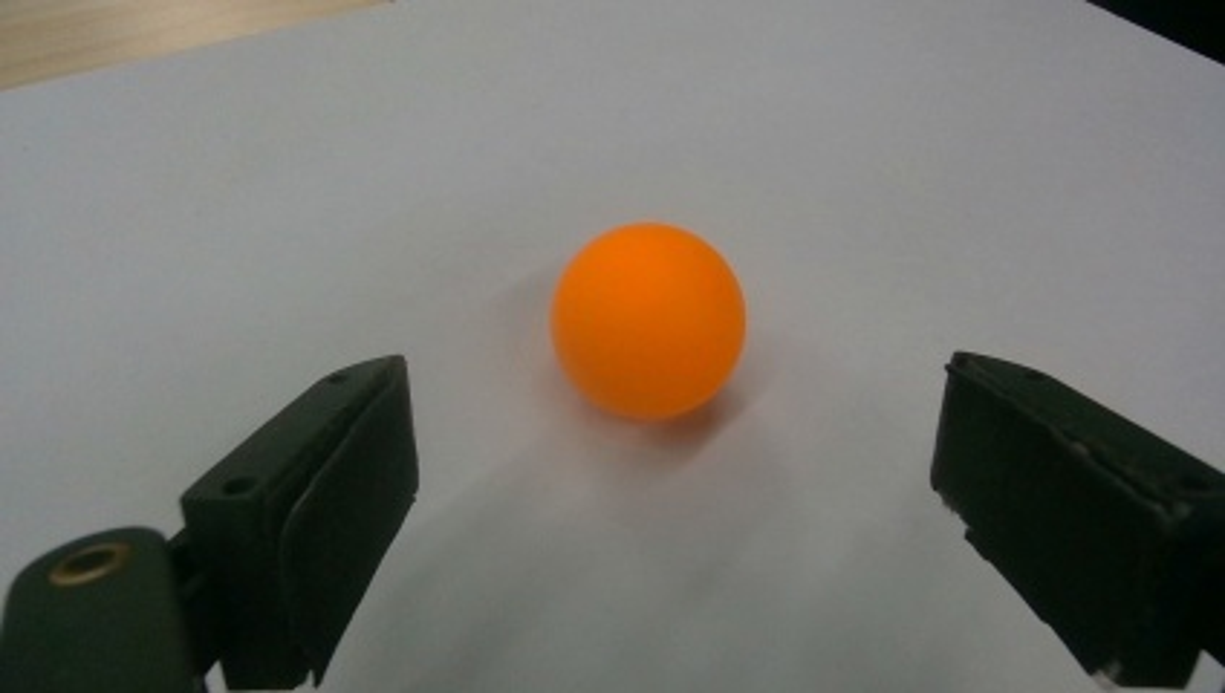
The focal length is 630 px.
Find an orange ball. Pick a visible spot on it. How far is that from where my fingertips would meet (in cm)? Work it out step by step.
Where the fingertips would meet: pixel (666, 388), depth ≈ 11.4 cm
Orange ball: pixel (648, 298), depth ≈ 11.5 cm
Ahead = object depth − fingertip depth = 11.5 − 11.4 = 0.1 cm
Right of the fingertips ≈ -0.3 cm
Down from the fingertips ≈ -1.6 cm
Straight-line distance = √(ahead² + right² + down²) = √(0.1² + (-0.3)² + (-1.6)²) = 1.6 cm
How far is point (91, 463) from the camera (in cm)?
12.1
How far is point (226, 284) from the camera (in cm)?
14.8
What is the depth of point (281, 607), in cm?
6.3
